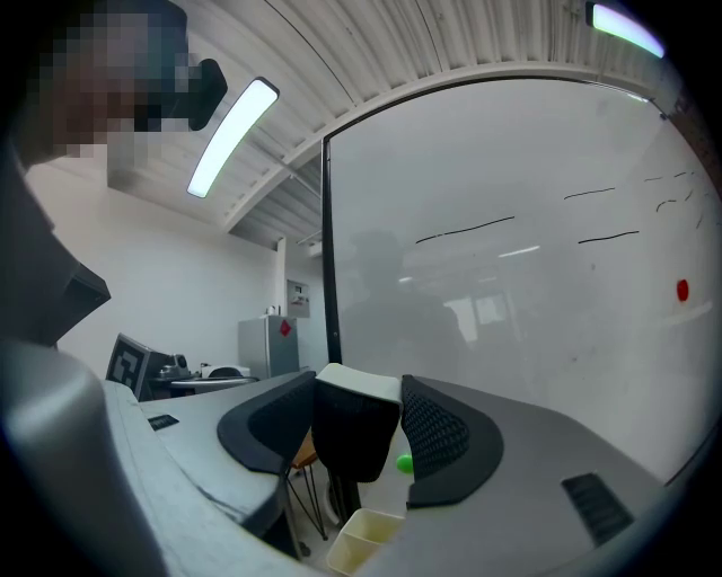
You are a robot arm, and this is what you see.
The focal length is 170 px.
**How much distance separates the camera from point (255, 372)? Round it.**
Approximately 2.0m

**Judging by depth only, is point (362, 267) nearer to the viewer than point (432, 387)? Write 1 for yes and 0 for no.**
0

**i need the depth for point (279, 311)
Round it.**
Approximately 2.8m

**which of point (239, 246) and point (281, 338) does the camera see from farther away**
Point (239, 246)

**Point (295, 240) — depth? Round it.**
Approximately 3.5m

